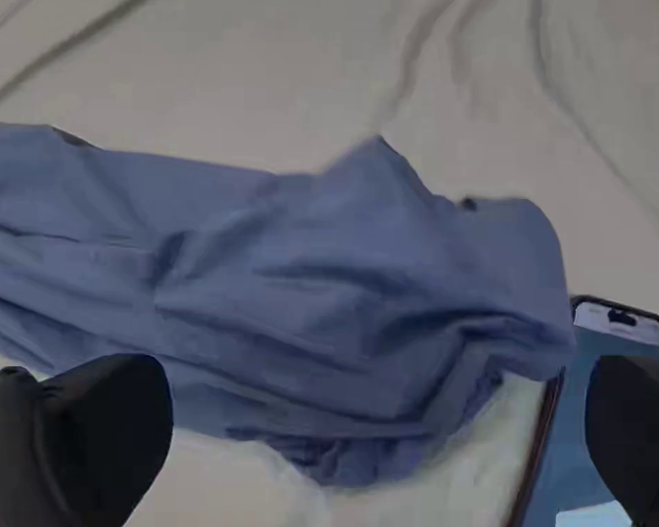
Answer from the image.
[request] Give me the range from the camera to pixel (92, 15). I need it in millimeters.
[reply] Estimated at 321 mm.
[request] Report the depth value at pixel (69, 276). I need it in millimeters.
[reply] 224 mm, roughly.
[request] Check whether pixel (137, 445) lies at a greater depth than pixel (380, 485).
[reply] No.
[request] What's the range from the camera to pixel (368, 511) (millimeters)?
[reply] 191 mm or so.
[request] How far does the camera sit from pixel (302, 142) (millimeters)?
[reply] 259 mm.
[request] Report the point-to-point distance between pixel (524, 71) and pixel (302, 142). I need it in millimeters.
[reply] It comes to 193 mm.
[request] Estimate how far from the lens pixel (524, 71) is. I need it in millimeters.
[reply] 270 mm from the camera.
[request] Measure the straight-line distance from pixel (368, 511) to pixel (137, 445). I need it in millimeters.
[reply] It comes to 150 mm.
